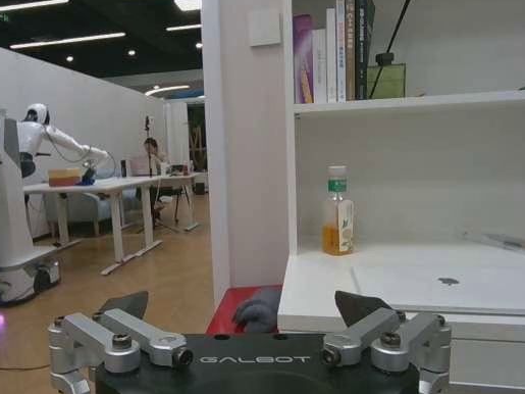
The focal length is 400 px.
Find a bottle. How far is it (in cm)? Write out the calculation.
Location: (338, 208)
Edge pixels: (337, 166), (337, 254)
Size in the image = 254 - 166 = 88 px
Real size ≈ 19.9 cm
Depth = focal length · real size / size in the image = 400 · 19.9 / 88 = 90.5 cm
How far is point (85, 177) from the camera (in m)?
3.57
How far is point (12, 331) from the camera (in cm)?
234.8
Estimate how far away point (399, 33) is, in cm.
102.8
